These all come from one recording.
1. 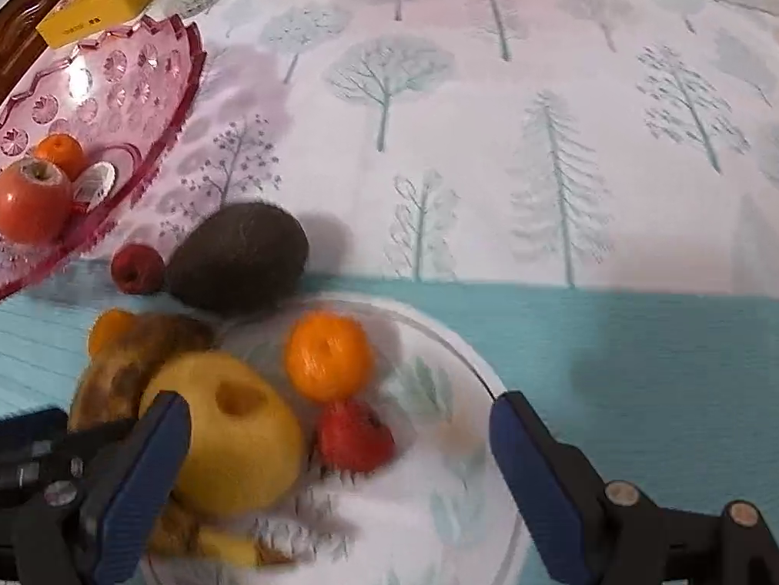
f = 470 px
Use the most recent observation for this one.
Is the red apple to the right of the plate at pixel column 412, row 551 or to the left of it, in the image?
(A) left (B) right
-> A
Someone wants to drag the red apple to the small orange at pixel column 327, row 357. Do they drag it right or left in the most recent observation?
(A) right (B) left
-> A
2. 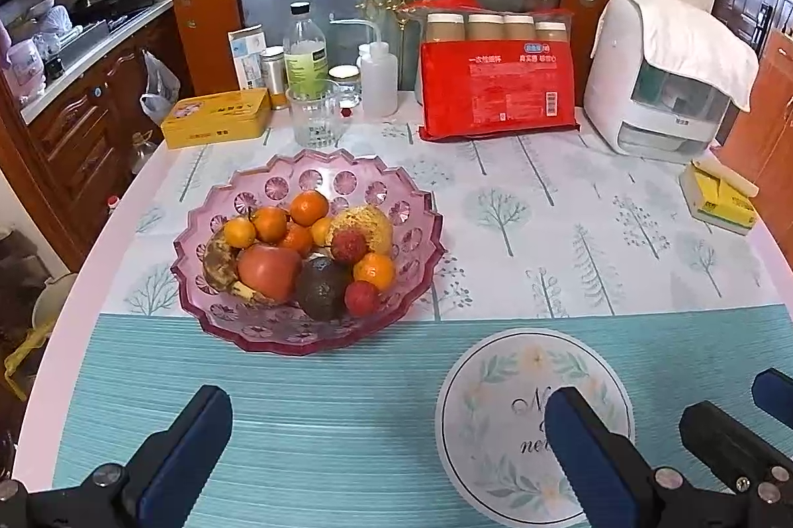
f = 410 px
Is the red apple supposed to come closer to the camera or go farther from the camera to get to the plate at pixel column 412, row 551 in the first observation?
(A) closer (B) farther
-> A
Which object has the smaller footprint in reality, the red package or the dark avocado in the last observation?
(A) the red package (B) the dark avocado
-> B
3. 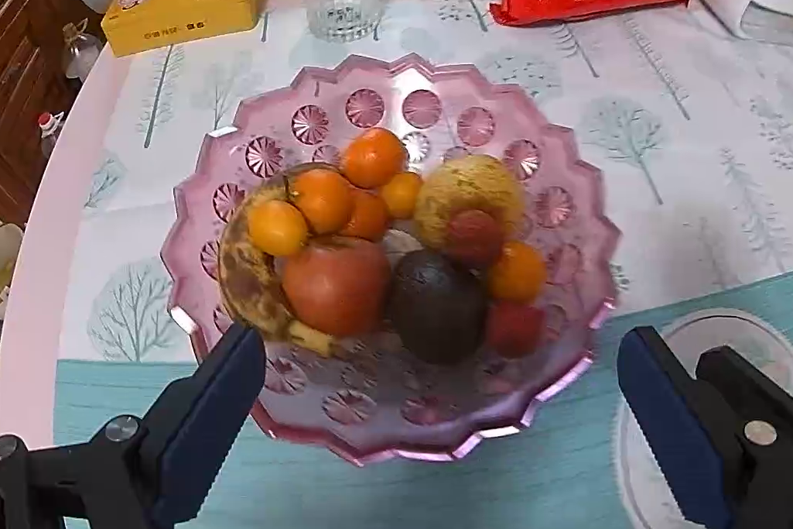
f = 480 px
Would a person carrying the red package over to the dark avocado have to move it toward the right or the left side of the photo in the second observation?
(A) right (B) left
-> B
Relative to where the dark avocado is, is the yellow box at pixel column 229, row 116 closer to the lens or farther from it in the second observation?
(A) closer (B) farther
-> B
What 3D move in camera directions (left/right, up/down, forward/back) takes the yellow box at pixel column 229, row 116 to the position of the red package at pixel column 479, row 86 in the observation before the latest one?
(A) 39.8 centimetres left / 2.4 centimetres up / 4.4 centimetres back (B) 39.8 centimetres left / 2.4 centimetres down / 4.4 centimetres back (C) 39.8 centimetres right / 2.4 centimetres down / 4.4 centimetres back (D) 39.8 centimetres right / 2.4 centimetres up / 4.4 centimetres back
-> D
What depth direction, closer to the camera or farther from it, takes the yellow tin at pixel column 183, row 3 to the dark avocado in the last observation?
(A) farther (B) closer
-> B
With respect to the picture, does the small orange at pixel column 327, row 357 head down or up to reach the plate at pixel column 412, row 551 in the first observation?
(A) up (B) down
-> B
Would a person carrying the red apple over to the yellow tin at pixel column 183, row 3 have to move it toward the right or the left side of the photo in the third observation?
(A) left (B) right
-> A
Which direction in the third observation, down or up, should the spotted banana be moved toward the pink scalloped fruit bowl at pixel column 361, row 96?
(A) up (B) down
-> A
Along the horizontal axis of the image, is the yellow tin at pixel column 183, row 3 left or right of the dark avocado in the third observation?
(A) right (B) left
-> B
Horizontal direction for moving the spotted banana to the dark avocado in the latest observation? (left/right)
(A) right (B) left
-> A
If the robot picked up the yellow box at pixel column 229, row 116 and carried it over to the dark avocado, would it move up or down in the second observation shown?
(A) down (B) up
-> A
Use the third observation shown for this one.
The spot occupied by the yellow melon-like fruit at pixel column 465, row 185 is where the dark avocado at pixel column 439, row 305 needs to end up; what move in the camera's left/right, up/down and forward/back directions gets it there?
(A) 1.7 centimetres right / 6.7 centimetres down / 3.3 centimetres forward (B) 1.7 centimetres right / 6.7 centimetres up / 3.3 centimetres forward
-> B
